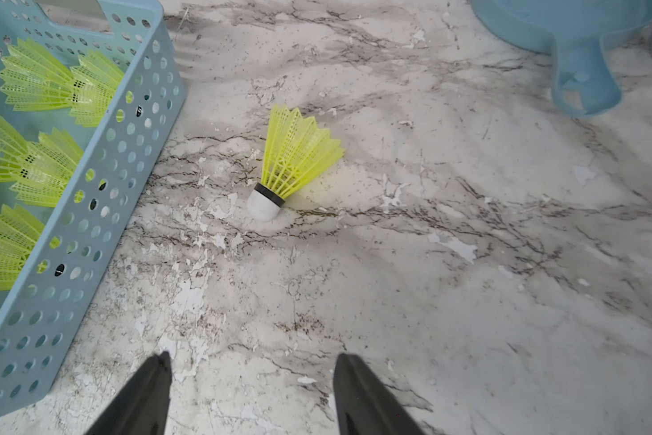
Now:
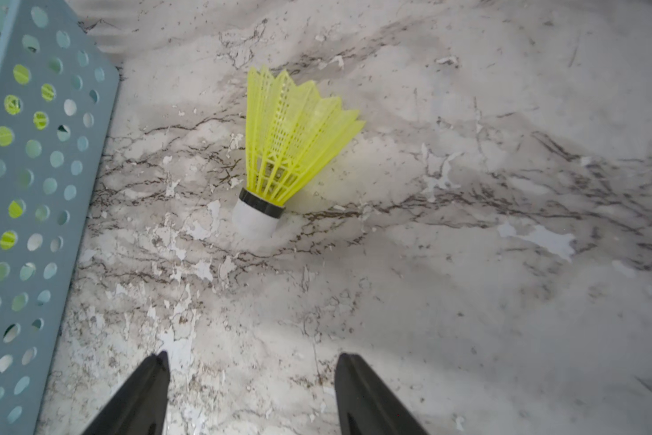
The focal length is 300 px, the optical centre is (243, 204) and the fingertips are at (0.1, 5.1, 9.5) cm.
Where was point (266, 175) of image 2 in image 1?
[275, 174]
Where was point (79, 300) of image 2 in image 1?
[119, 252]
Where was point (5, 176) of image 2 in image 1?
[104, 160]
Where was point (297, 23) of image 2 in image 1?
[307, 82]
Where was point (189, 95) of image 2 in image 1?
[224, 118]
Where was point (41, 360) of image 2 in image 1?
[87, 296]
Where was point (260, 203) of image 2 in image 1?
[269, 193]
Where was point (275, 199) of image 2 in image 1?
[279, 192]
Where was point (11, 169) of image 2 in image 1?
[107, 156]
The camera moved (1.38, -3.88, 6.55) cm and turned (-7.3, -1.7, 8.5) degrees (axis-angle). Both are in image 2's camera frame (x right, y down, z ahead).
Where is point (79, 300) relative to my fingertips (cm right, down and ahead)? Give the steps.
Same point in image 1: (119, 252)
Lens distortion: small
Without the rotation = (119, 252) rotated by (7.3, 1.7, -8.5) degrees = (137, 230)
Disparity in y = 230 - 300 = -70 px
Pixels from centre = 230 - 204 = 26 px
Depth = (focal length · move down - pixels from centre · move ahead) / disparity = (300 · (-3.88) - 26 · 6.55) / (-70) = (-1164 - 170.3) / (-70) = -1334.3 / (-70) = 19.1 cm
Right of the camera ≈ -10.5 cm
Down from the camera ≈ 5.7 cm
From the fingertips = (right, down, depth) - fingertips = (-10.5, 5.7, 19.1) - (0.1, 5.1, 9.5) = (-10.6, 0.6, 9.6) cm
Is that point where the fingertips would close? no
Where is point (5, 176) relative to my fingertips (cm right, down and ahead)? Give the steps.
Same point in image 1: (104, 160)
Lens distortion: small
Without the rotation = (104, 160) rotated by (7.3, 1.7, -8.5) degrees = (104, 142)
Disparity in x = 104 - 5 = 99 px
Pixels from centre = 104 - 243 = -139 px
Depth = (focal length · move right - pixels from centre · move ahead) / disparity = (300 · 1.38 - (-139) · 6.55) / 99 = (414 - (-910.45)) / 99 = 1324.45 / 99 = 13.4 cm
Right of the camera = (x - centre x) · depth / focal length = (5 - 243) · 13.4 / 300 = -10.6 cm
Down from the camera = (y - centre y) · depth / focal length = (176 - 204) · 13.4 / 300 = -1.3 cm
From the fingertips = (right, down, depth) - fingertips = (-10.6, -1.3, 13.4) - (0.1, 5.1, 9.5) = (-10.7, -6.4, 3.9) cm
Is that point where the fingertips would close? no
